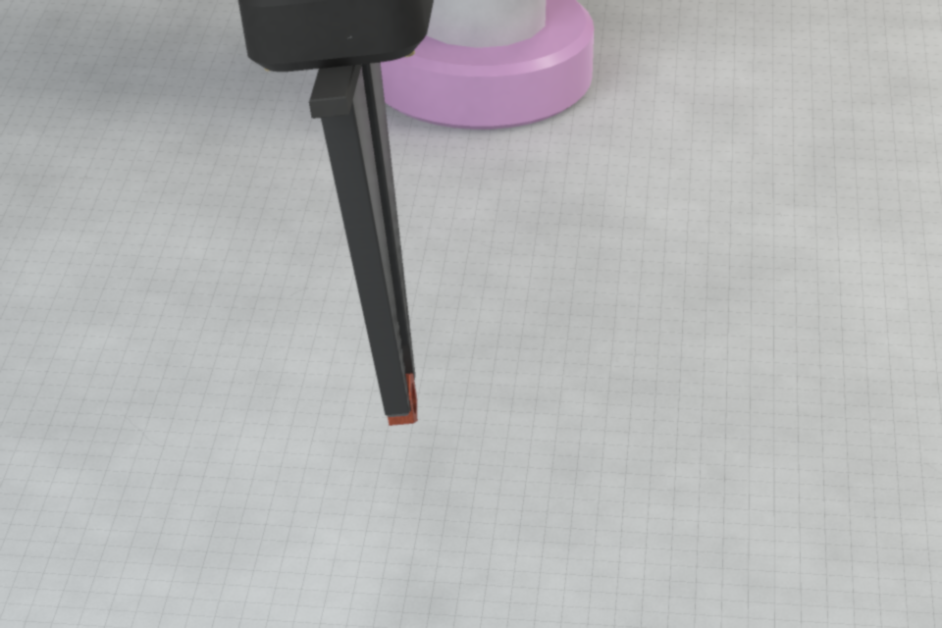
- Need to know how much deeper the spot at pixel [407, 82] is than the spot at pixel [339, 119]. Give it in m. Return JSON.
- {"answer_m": 0.53}
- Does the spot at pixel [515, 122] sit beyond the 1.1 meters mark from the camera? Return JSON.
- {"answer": true}
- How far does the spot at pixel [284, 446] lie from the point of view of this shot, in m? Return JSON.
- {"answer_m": 1.12}
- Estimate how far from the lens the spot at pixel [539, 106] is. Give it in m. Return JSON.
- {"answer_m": 1.36}
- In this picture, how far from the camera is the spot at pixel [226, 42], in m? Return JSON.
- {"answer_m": 1.44}
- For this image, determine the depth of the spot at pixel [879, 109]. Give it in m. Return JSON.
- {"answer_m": 1.38}
